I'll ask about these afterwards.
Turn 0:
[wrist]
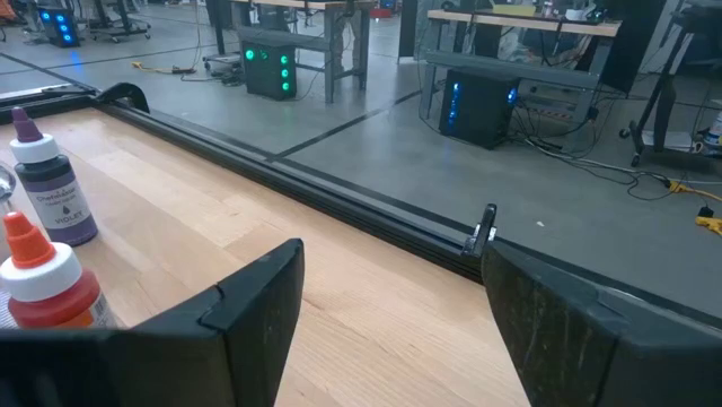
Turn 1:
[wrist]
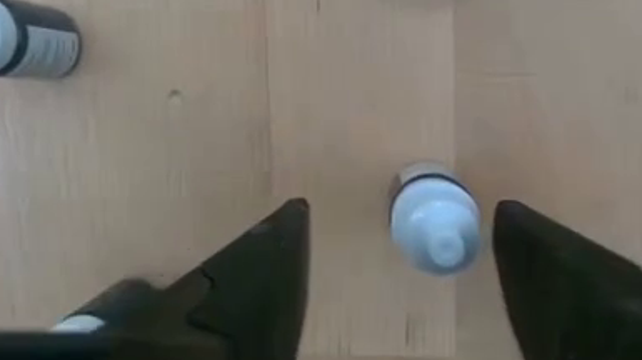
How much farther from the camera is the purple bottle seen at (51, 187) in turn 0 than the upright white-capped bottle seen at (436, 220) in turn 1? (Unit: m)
0.192 m
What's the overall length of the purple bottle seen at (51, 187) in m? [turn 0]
0.117 m
